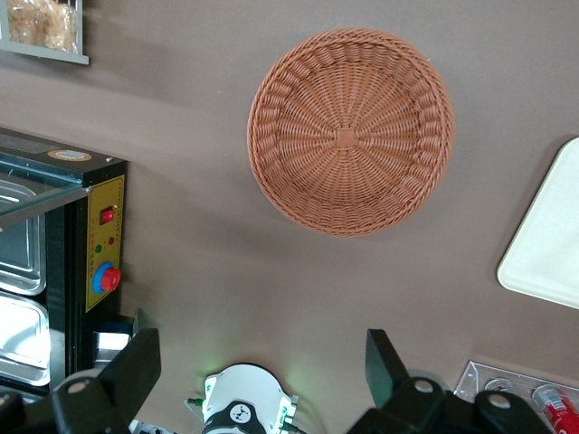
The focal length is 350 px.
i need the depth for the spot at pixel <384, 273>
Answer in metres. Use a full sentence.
The camera sees the spot at pixel <384, 273> at a depth of 0.63 m.
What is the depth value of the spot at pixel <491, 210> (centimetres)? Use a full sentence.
The spot at pixel <491, 210> has a depth from the camera of 56 cm.
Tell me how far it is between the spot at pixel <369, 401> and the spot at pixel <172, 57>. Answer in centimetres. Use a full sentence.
The vector from the spot at pixel <369, 401> to the spot at pixel <172, 57> has a length of 75 cm.
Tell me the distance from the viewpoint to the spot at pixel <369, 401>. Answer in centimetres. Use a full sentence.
Looking through the camera, the spot at pixel <369, 401> is about 73 cm away.
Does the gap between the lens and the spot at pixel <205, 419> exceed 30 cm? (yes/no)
yes
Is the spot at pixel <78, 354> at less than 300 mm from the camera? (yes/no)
no
